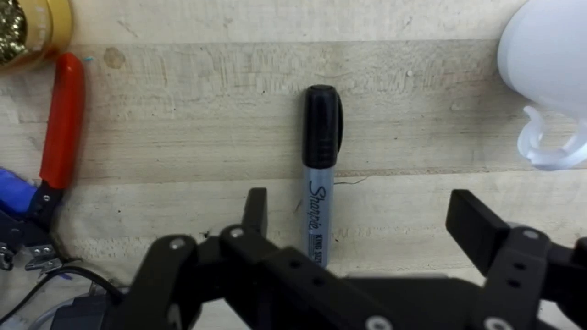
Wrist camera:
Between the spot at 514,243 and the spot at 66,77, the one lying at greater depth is the spot at 66,77.
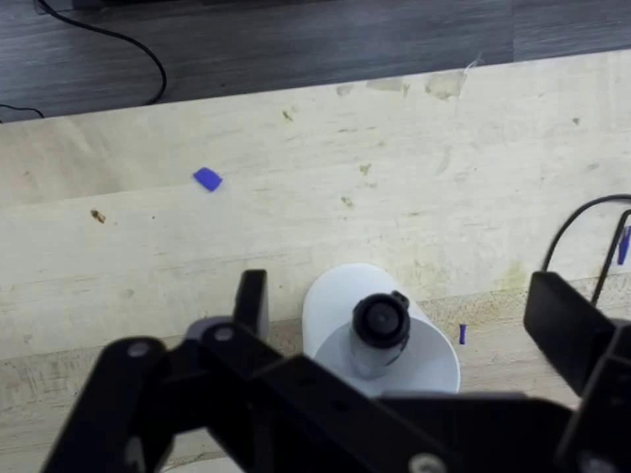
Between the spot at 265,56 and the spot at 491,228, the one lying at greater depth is the spot at 265,56.
